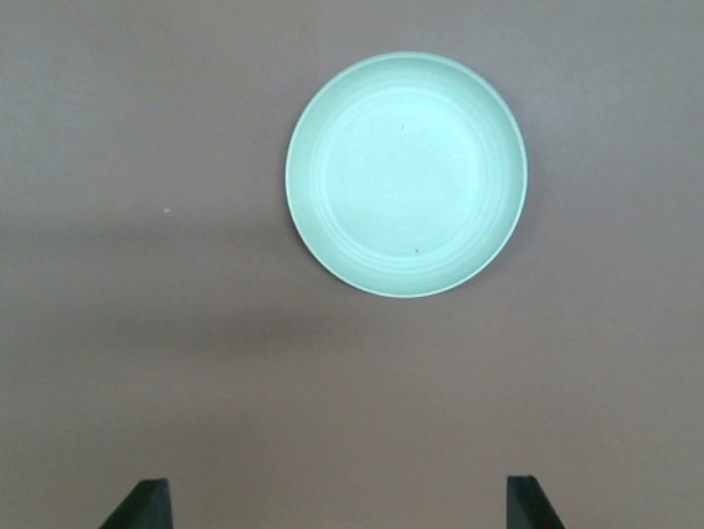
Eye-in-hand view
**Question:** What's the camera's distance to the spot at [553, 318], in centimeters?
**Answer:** The spot at [553, 318] sits about 56.8 cm away.

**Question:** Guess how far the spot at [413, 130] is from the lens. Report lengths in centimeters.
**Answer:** Maybe 54.0 cm.

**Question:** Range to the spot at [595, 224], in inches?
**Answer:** I'd estimate 21.6 in.

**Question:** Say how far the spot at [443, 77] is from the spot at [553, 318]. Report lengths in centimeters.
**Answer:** Best guess: 26.0 cm.

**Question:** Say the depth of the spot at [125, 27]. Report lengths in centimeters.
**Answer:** Approximately 54.3 cm.

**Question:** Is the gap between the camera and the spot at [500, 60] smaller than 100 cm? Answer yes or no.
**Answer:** Yes

